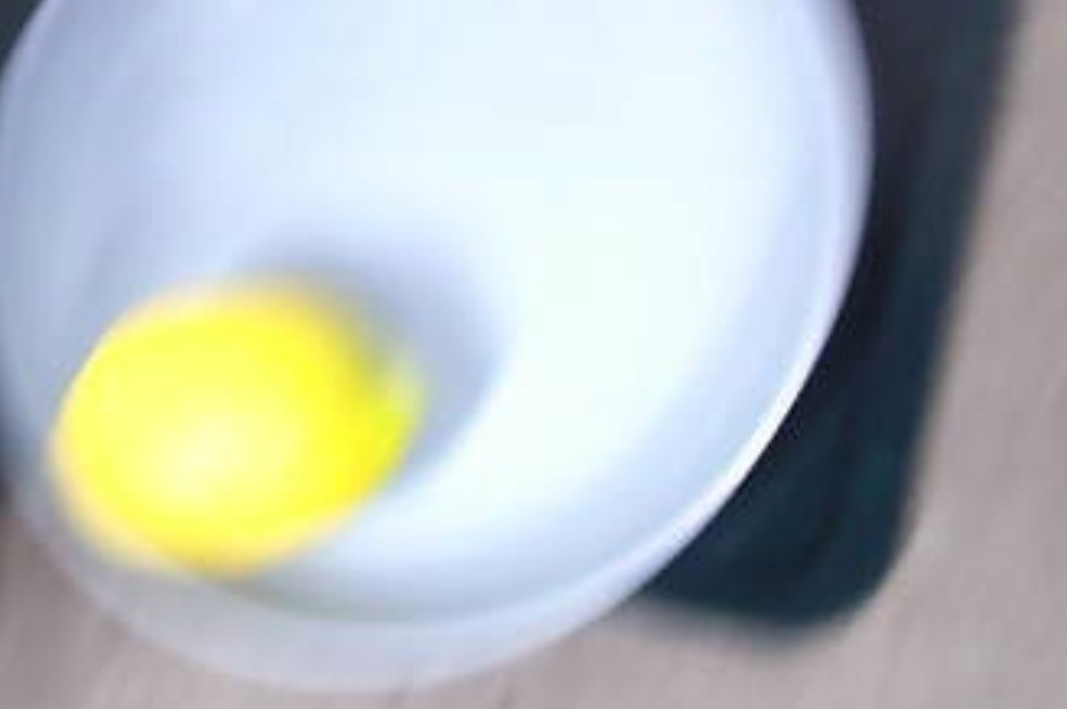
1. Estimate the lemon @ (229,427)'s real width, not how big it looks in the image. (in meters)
0.074 m.
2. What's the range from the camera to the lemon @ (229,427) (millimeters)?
289 mm.
